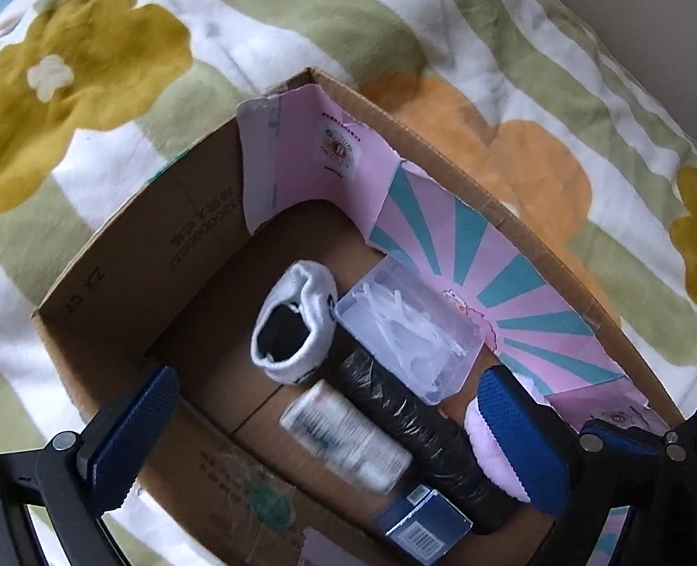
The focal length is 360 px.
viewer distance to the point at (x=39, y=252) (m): 0.17
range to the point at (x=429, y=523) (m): 0.16
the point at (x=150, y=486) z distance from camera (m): 0.09
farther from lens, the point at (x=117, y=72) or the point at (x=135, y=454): point at (x=117, y=72)
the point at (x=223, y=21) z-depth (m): 0.22
